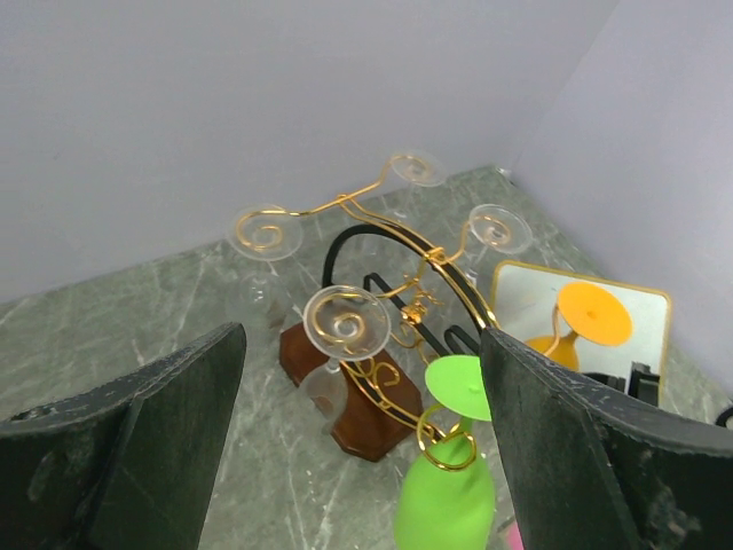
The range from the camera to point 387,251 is 79.6cm.
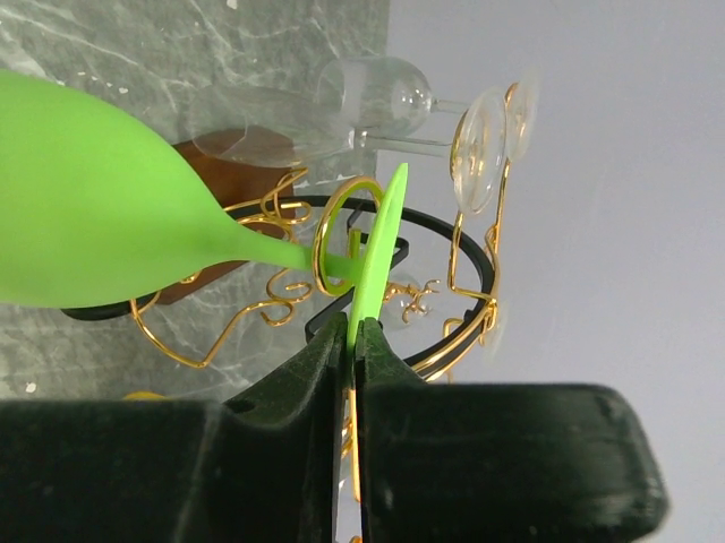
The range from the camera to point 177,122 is 38.4cm.
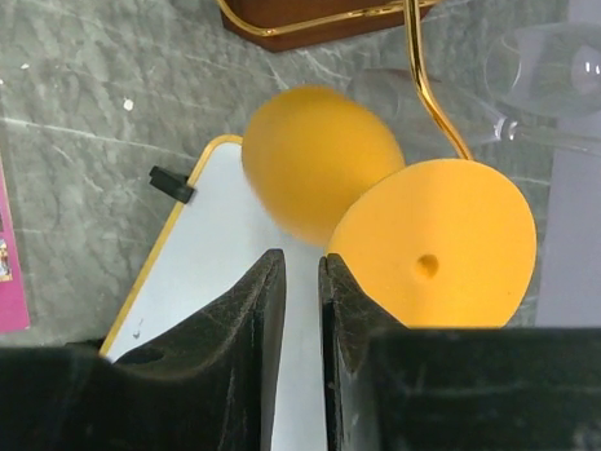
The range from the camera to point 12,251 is 36.0cm.
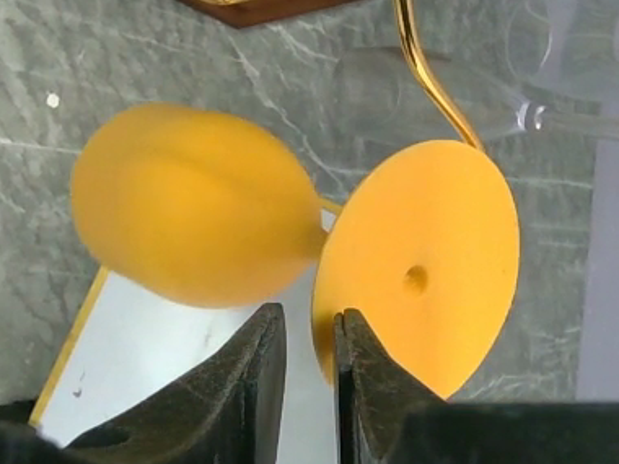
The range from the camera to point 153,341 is 38.3cm.
